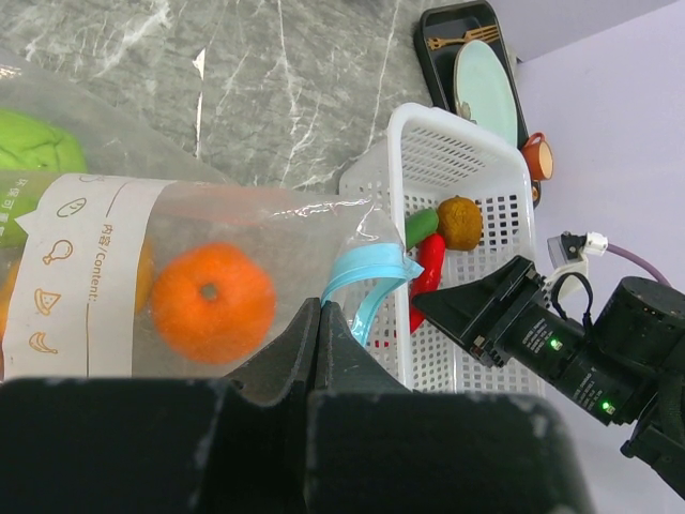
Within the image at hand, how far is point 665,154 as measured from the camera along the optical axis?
632mm

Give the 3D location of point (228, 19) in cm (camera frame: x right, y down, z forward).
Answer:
(-9.5, -20.3, 35.1)

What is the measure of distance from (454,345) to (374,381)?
1.616 feet

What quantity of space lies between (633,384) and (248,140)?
14.47 inches

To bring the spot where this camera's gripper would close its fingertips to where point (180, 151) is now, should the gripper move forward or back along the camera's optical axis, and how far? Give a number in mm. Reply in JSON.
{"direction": "forward", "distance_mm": 165}

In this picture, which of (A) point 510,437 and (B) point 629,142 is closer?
(A) point 510,437

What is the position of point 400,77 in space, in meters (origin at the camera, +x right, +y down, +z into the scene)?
(0.074, -0.224, 0.514)

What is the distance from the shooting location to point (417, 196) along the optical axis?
1.673ft

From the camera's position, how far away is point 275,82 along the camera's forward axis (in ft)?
1.25

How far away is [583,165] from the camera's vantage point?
713mm

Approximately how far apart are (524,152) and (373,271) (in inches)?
25.06

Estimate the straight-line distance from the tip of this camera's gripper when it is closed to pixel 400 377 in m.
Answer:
0.19

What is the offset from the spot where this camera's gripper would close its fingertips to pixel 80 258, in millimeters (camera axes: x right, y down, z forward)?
(-105, -18, 28)

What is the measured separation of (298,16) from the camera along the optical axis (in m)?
0.41

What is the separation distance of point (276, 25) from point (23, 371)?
0.35 m

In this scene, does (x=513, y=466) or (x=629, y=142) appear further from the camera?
(x=629, y=142)

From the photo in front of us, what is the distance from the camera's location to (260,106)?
368 millimetres

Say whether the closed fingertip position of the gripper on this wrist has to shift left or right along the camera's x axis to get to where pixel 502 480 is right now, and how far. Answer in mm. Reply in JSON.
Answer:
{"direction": "right", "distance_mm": 17}

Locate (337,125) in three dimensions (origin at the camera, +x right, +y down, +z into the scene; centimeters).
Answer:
(-0.3, -13.8, 43.2)

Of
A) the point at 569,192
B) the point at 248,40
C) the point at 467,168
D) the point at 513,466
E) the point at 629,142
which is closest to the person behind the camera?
the point at 513,466

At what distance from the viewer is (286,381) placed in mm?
78

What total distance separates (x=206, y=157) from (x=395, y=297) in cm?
18.3

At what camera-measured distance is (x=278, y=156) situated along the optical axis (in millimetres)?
377

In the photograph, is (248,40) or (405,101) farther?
(405,101)

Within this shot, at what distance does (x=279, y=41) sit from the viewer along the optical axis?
15.25 inches

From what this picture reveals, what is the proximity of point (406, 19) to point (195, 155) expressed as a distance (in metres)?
0.36

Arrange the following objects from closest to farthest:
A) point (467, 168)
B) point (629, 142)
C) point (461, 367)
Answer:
point (467, 168)
point (461, 367)
point (629, 142)
